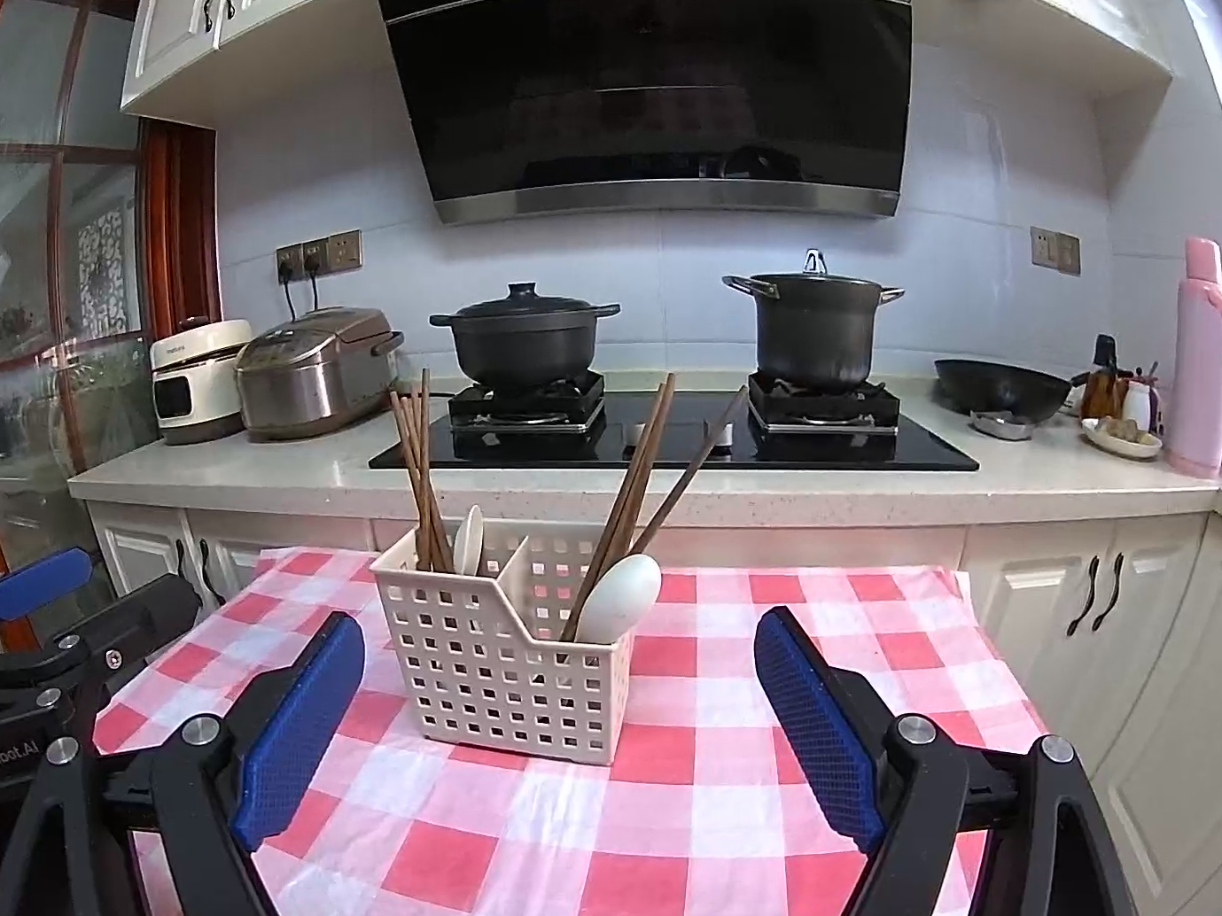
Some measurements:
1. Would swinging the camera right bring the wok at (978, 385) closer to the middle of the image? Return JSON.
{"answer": "yes"}
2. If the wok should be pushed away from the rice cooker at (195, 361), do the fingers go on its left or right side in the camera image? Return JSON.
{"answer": "left"}
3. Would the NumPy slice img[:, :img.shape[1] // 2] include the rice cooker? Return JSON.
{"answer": "yes"}
